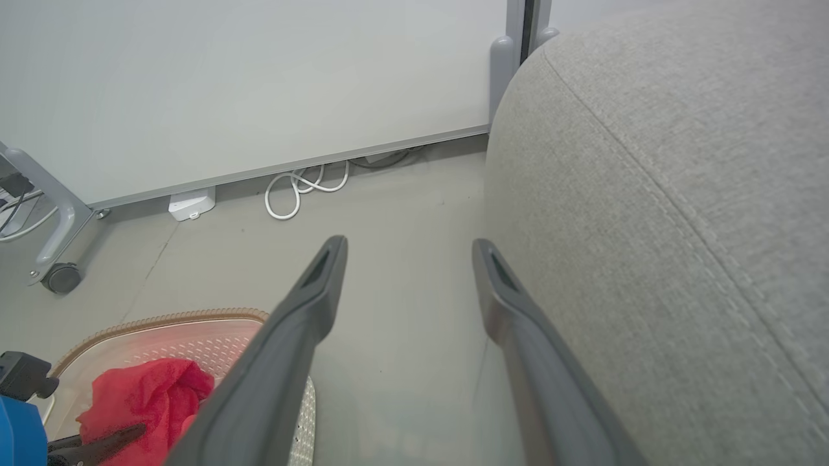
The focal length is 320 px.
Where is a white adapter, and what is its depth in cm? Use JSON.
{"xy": [192, 201], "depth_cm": 70.7}
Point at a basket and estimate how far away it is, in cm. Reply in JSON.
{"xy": [195, 323], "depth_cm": 35.5}
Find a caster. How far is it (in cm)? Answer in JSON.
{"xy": [61, 279], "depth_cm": 60.3}
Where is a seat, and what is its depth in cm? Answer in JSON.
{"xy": [648, 195], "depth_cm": 14.3}
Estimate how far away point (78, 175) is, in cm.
62.4
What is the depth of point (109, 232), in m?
0.728
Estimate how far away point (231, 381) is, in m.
0.060
